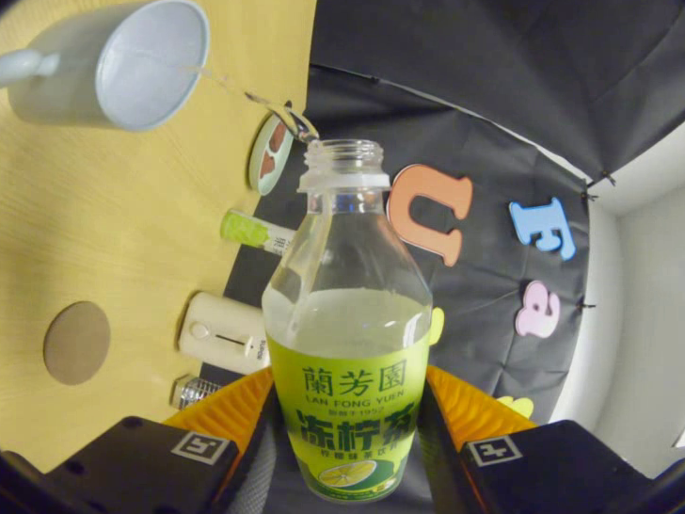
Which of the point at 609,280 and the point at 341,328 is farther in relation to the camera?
the point at 609,280

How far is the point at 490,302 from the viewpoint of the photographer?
0.840 m

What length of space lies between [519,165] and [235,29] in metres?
1.062

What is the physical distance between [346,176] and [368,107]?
0.916 meters

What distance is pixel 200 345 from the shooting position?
16.24 inches

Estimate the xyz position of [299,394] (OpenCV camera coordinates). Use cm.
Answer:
(-1.5, 5.5, 9.5)

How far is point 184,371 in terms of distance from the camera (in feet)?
1.648

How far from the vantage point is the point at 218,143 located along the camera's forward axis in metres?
0.385

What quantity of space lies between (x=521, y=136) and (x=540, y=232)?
43.2 cm

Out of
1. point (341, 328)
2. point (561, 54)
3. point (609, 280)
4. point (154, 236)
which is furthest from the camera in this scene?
point (609, 280)

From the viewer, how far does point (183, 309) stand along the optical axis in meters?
0.446

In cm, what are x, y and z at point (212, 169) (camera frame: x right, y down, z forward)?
(-19.5, -14.5, 40.3)

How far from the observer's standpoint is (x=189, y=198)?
0.364 m

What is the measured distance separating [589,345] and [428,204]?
3.655 ft

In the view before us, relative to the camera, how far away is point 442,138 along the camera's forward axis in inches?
34.82

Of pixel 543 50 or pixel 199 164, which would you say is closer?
pixel 199 164

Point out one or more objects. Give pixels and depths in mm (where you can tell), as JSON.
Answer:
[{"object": "pale blue handled cup", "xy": [121, 69]}, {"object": "desk", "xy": [121, 210], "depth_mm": 220}, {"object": "wooden counter", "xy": [27, 229]}, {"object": "bottle", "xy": [349, 342], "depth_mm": 87}, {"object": "claw-pinched", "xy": [347, 455], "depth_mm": 95}, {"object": "round coaster", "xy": [76, 343]}]

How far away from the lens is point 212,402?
9.5 centimetres
